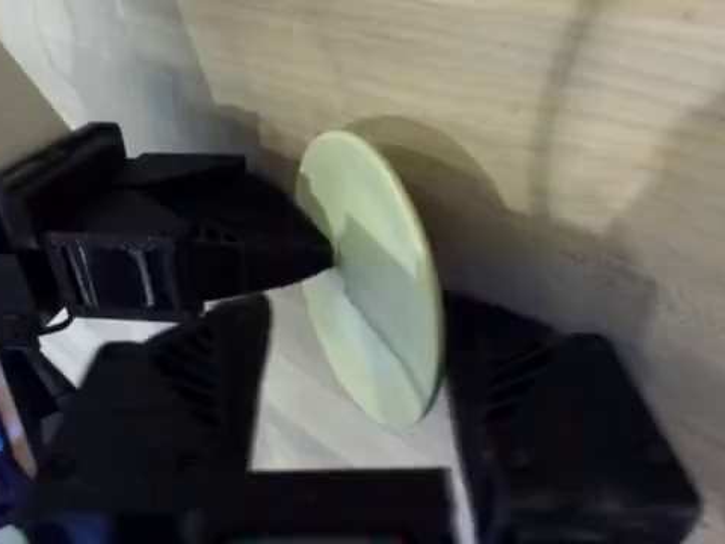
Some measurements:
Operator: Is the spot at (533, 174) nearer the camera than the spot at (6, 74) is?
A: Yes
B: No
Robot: A
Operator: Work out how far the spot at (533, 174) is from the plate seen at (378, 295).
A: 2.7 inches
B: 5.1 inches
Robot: A
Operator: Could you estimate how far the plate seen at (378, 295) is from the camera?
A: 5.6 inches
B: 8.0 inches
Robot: B
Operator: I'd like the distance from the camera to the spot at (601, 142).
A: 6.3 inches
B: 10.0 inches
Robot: A
